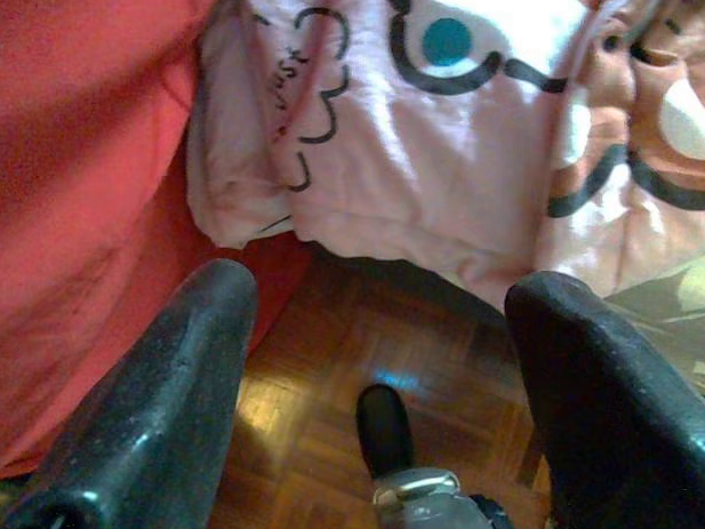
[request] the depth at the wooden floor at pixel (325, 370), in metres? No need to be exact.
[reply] Approx. 0.69 m
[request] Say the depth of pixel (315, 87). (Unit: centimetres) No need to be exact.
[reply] Approx. 28 cm
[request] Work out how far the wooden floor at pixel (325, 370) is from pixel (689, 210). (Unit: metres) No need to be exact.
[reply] Approx. 0.54 m
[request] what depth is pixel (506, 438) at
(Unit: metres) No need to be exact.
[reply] Approx. 0.67 m
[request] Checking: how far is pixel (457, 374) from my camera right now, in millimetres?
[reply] Approx. 689 mm
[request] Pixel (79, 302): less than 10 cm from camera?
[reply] No
